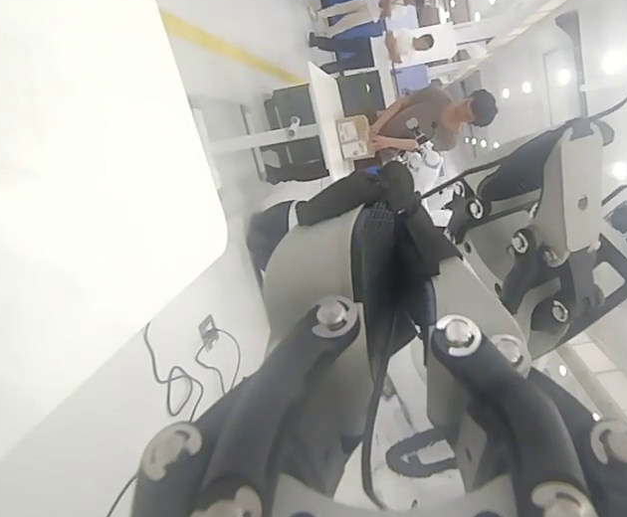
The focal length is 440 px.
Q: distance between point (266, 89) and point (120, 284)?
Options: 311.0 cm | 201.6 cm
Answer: 311.0 cm
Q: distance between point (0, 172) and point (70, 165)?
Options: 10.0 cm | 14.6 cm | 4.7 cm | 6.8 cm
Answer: 6.8 cm
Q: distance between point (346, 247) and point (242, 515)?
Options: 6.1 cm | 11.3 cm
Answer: 6.1 cm
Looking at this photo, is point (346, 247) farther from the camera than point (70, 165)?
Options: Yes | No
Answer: No
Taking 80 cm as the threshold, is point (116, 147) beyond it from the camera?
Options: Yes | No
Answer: No
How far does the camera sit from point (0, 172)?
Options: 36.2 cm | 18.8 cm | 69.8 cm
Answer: 36.2 cm
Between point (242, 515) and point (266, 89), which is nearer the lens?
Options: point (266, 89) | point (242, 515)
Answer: point (242, 515)
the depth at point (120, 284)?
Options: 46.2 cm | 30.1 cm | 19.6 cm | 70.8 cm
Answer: 46.2 cm
